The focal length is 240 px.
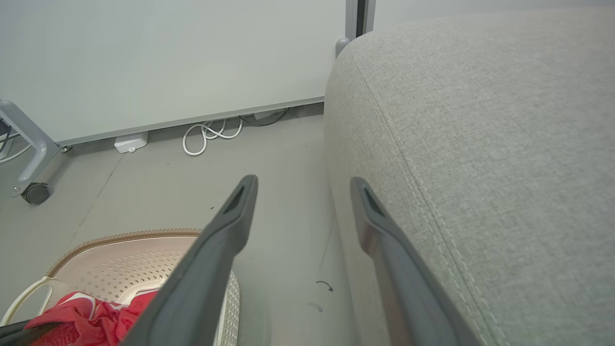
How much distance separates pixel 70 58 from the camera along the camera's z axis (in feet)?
1.804

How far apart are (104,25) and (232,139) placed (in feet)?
1.325

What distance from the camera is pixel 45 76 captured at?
1.862 feet

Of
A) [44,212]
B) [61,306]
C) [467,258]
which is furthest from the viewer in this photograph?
[44,212]

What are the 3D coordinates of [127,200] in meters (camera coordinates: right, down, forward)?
(-0.482, 0.080, 0.622)

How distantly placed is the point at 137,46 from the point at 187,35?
12.7cm

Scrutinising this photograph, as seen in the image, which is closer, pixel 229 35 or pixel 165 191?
pixel 229 35

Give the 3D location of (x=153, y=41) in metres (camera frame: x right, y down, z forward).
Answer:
(-0.368, -0.313, 0.553)

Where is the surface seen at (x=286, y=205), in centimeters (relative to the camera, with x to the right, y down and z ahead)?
(-4.7, 8.3, 56.6)

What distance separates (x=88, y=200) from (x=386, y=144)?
813mm

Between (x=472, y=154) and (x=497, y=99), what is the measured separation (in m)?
0.063

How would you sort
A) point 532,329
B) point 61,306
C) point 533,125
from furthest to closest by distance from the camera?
point 61,306, point 533,125, point 532,329

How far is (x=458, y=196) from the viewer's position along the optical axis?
0.146 meters

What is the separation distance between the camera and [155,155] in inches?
29.03

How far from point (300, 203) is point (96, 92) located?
0.634 m

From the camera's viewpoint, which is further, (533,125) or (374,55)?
(374,55)

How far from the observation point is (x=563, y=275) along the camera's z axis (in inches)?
4.06

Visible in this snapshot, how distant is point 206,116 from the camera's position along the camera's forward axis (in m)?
0.722

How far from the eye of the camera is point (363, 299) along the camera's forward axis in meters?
0.226

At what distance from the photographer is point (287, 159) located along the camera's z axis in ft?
2.200

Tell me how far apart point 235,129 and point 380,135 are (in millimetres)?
654

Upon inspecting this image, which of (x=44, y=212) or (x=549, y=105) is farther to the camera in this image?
(x=44, y=212)

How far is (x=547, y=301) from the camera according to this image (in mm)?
100
